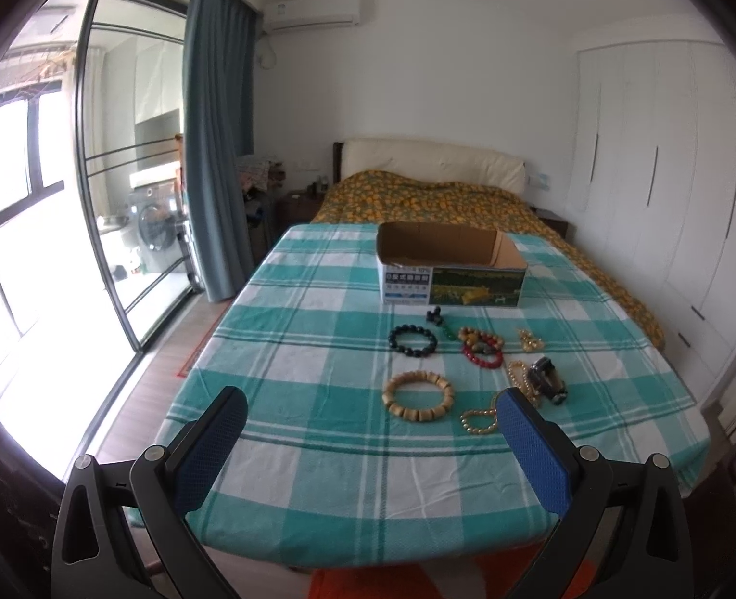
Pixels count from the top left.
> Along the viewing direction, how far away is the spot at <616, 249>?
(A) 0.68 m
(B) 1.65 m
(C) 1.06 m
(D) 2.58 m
(B)
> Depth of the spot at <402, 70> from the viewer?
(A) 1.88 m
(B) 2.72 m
(A)
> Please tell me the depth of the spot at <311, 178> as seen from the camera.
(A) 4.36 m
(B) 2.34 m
(B)
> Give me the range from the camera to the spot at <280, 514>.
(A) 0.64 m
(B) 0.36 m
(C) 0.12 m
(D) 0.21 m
(D)
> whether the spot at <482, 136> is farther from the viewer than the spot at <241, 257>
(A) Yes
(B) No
(A)
